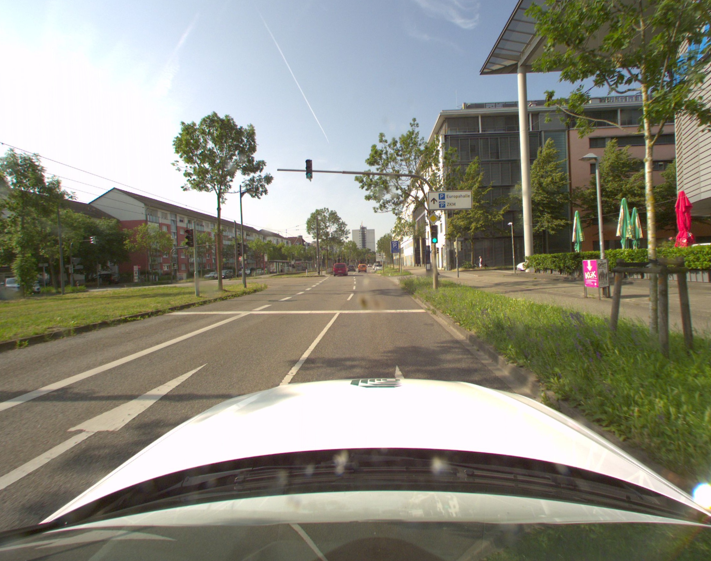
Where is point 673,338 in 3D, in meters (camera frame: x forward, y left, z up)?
(3.58, -3.95, -0.70)

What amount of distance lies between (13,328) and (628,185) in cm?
4591

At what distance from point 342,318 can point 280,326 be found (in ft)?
6.04

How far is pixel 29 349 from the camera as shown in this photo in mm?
6422

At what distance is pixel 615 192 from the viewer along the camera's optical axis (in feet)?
107

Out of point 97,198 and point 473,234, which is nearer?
point 473,234

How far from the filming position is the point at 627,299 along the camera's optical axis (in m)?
8.71

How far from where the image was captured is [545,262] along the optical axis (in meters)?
19.6

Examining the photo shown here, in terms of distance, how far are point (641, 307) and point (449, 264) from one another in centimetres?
3374

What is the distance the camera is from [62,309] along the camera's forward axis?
12.6 meters

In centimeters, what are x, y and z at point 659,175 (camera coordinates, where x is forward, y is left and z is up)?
(3788, -4107, 1396)

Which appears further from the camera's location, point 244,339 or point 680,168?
point 680,168

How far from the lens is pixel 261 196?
17158mm

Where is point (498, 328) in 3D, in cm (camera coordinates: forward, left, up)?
(532, -256, -83)

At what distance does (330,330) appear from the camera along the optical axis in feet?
24.2

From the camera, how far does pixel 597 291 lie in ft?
35.4

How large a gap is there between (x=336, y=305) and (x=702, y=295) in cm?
1129

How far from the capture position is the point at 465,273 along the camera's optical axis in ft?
104

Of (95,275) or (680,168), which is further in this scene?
(95,275)

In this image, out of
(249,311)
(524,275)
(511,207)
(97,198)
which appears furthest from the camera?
(97,198)

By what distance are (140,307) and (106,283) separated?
158 feet

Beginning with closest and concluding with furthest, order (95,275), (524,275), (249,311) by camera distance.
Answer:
(249,311) < (524,275) < (95,275)

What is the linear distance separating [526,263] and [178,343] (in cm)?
2309
